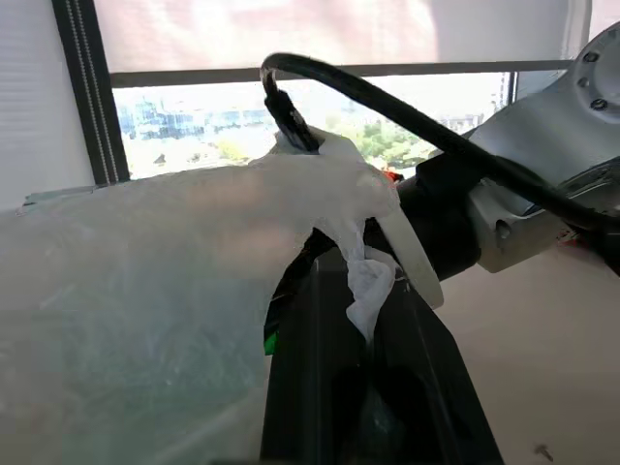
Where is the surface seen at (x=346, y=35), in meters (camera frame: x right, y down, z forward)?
(0.081, -0.467, 0.882)

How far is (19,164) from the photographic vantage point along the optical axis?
63.0cm

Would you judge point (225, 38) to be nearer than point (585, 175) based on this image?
No

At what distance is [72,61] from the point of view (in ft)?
2.124

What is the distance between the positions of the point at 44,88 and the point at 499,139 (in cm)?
73.6

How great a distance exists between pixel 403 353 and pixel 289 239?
0.149 ft

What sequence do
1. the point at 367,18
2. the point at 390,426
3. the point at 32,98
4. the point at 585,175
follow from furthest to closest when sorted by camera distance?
the point at 367,18 > the point at 32,98 > the point at 585,175 > the point at 390,426

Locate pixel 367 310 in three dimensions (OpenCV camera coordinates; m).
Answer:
(0.010, 0.013, 0.068)

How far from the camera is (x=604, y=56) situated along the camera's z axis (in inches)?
6.06

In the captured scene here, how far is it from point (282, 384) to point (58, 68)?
2.564 feet

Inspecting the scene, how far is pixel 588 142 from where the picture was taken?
0.150 meters

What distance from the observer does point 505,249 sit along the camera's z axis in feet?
0.530

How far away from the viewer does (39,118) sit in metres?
0.637

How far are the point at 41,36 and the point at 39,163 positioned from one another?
8.14 inches

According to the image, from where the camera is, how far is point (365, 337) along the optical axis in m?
0.066

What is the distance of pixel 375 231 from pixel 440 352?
0.053 m

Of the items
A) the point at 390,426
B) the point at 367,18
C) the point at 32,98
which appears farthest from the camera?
the point at 367,18

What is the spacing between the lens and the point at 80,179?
0.683m

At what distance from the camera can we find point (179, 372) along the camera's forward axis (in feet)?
0.266

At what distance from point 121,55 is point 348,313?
0.823m

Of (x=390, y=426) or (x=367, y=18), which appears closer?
(x=390, y=426)

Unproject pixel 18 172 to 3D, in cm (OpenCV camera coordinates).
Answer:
(-48.9, -10.6, 63.0)
